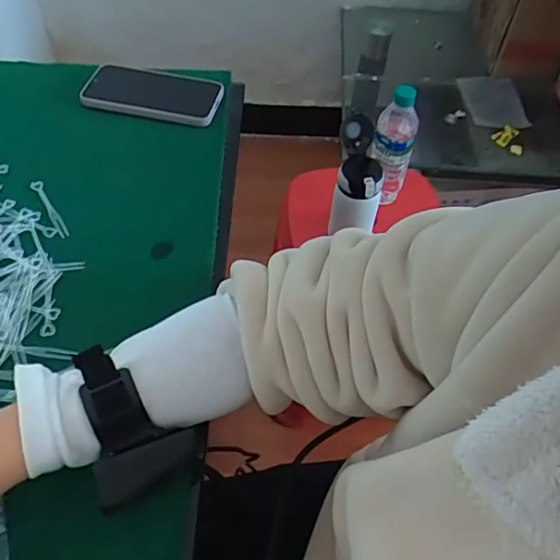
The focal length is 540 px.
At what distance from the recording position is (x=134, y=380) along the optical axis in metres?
0.37

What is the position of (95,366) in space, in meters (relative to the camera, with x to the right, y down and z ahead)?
(-0.129, 0.061, 0.376)

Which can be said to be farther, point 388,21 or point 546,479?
point 388,21

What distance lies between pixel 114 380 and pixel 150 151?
13.55 inches

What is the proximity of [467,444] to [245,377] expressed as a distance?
0.738 ft

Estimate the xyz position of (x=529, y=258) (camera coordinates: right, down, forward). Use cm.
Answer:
(12.0, -1.0, 25.8)

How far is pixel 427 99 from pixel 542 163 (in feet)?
1.01

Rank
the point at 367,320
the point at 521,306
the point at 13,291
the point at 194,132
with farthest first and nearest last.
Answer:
the point at 194,132 > the point at 13,291 > the point at 367,320 > the point at 521,306

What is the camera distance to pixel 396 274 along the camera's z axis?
319 millimetres

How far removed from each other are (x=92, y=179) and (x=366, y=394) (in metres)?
0.46

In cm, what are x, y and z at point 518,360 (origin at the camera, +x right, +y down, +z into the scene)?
(11.5, 3.9, 25.9)

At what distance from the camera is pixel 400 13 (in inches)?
53.89

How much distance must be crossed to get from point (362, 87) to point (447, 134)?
40.8 cm

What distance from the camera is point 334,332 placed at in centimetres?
34.8

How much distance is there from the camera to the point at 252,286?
41.0cm

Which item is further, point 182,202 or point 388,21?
point 388,21

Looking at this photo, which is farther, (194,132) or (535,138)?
(535,138)

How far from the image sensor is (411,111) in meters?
0.85

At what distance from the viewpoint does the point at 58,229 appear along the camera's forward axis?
519 millimetres

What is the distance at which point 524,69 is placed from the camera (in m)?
1.18

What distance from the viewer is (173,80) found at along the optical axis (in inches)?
25.38

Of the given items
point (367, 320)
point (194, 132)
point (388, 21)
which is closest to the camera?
point (367, 320)

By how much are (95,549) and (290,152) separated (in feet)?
4.88
